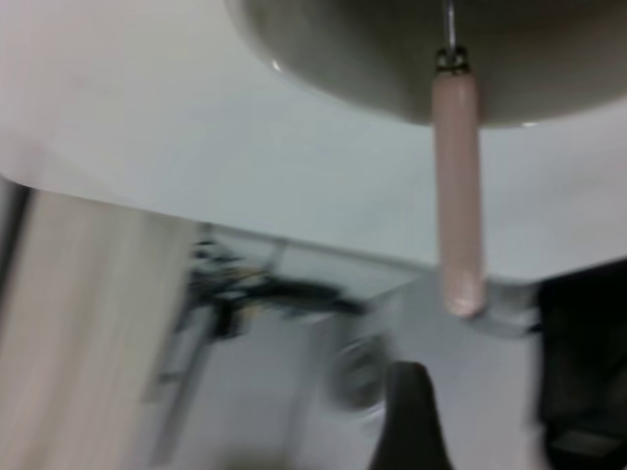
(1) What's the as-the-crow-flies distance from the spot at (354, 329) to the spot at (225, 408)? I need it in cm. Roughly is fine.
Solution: 53
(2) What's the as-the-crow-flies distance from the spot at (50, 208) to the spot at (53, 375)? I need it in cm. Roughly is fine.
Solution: 17
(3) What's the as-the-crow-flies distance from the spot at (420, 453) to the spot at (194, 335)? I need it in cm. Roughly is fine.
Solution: 161
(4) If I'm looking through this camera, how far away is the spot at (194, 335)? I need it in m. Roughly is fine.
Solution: 1.65
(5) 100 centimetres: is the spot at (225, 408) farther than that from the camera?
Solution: yep
